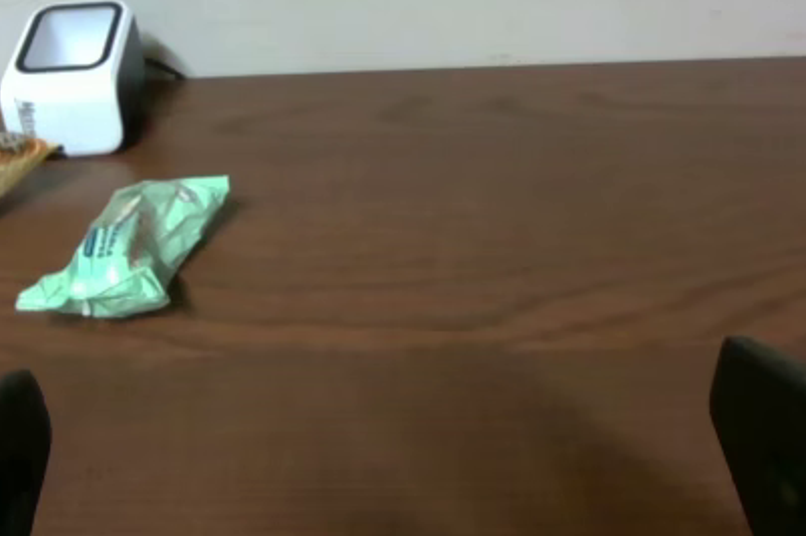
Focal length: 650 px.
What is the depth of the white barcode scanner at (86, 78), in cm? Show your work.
Physical size ~ 10.3 cm
Edges: (3, 78), (143, 78)
Size in the image = 143 - 3 = 140 px
Distance = focal length * physical size / size in the image = 650 * 10.3 / 140 = 47.8 cm
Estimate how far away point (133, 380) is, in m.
0.307
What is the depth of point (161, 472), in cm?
26.5
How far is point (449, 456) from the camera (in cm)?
26.5
